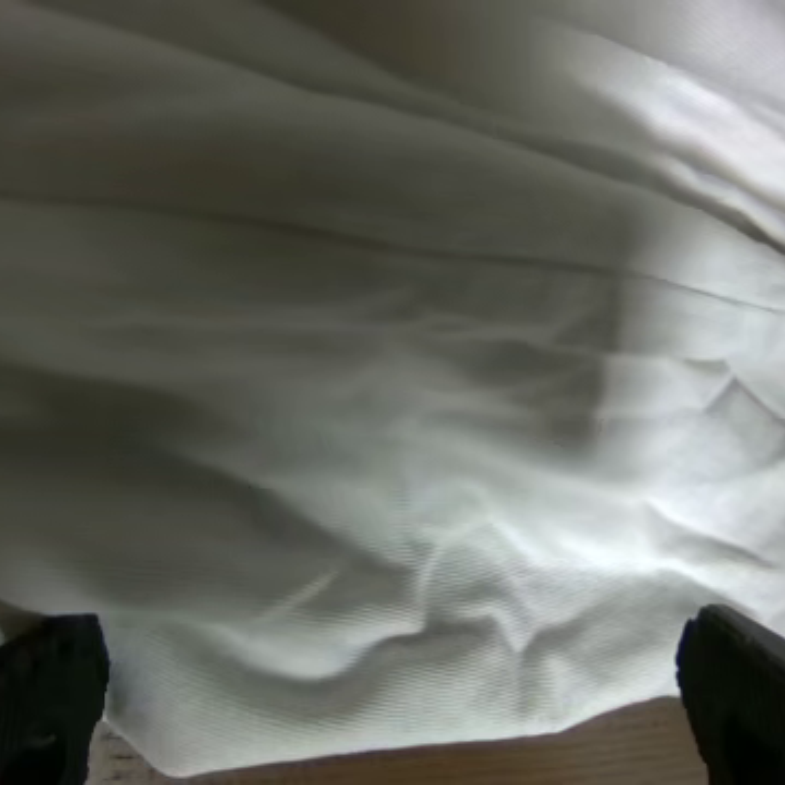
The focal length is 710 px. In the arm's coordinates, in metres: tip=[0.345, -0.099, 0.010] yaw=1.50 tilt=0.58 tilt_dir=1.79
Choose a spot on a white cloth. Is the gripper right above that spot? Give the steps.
White cloth: at (380, 341)
Going straight down, the gripper lands at: (320, 578)
Offset right in the picture ≈ 0.011 m
Offset up in the picture ≈ 0.037 m
Picture right, in the arm's axes = (cos(yaw), sin(yaw)) = (cos(1.50), sin(1.50)) = (0.071, 0.997)
Picture up, in the arm's axes = (-sin(yaw), cos(yaw)) = (-0.997, 0.071)
Move = offset right * picture right + offset up * picture up = 0.011 * (0.071, 0.997) + 0.037 * (-0.997, 0.071) = (-0.036, 0.014) m
New position = tip + move = (0.345, -0.099) + (-0.036, 0.014) = (0.309, -0.085) m
Distance to move = sqrt((-0.036)^2 + 0.014^2) = 0.039 m
Lined up (within 0.02 m)? 0.039 >= 0.02, so no
